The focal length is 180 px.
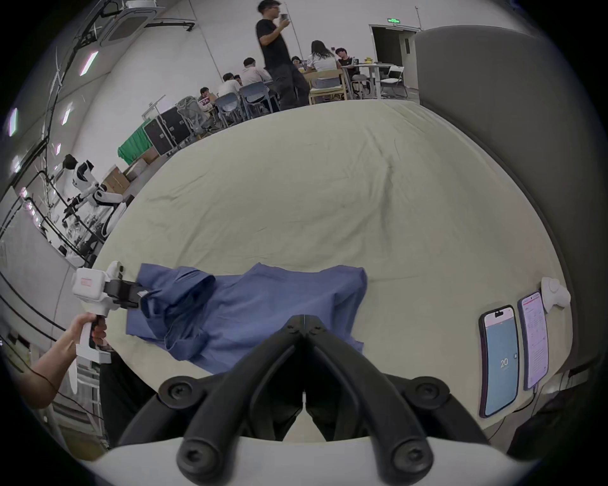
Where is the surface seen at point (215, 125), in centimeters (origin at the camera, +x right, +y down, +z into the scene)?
(-194.0, -260.3, 310.8)

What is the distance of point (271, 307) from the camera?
21.3 cm

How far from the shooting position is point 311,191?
0.391 meters

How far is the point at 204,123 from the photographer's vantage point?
9.111ft

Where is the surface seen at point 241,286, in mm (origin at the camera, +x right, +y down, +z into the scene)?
(-89, 61, 242)

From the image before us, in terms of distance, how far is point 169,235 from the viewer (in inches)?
17.32

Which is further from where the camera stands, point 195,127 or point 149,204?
point 195,127

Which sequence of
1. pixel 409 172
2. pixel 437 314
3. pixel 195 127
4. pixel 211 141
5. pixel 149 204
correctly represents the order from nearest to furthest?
pixel 437 314 → pixel 409 172 → pixel 149 204 → pixel 211 141 → pixel 195 127

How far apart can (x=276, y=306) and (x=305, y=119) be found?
35.29 inches

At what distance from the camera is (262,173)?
496 mm

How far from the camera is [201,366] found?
0.184 metres

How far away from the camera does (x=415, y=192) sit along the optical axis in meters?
0.322

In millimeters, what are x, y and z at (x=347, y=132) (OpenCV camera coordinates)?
(157, -398, 557)

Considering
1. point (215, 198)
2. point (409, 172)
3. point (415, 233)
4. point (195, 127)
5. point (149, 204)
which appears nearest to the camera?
point (415, 233)

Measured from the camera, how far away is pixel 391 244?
0.884ft

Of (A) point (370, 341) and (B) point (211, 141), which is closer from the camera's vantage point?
(A) point (370, 341)

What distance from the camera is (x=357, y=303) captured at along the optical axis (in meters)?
0.219

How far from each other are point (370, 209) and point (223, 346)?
32.8 cm

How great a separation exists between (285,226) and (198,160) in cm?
82.1

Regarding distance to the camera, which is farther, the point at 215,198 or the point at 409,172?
the point at 215,198

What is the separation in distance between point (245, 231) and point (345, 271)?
0.220 metres

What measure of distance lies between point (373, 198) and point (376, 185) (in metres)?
0.045

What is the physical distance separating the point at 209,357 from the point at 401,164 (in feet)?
1.814
